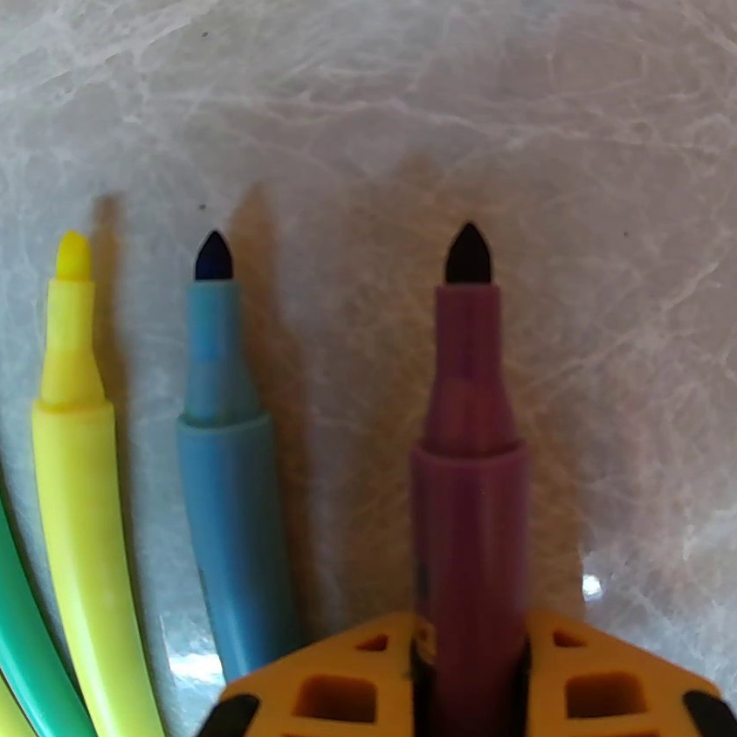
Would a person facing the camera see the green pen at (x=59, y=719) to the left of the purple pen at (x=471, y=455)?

No

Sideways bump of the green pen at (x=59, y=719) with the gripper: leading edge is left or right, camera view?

Left

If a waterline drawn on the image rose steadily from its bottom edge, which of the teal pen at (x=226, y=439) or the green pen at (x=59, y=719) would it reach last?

The teal pen

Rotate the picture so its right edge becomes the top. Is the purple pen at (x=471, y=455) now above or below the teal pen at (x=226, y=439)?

Above

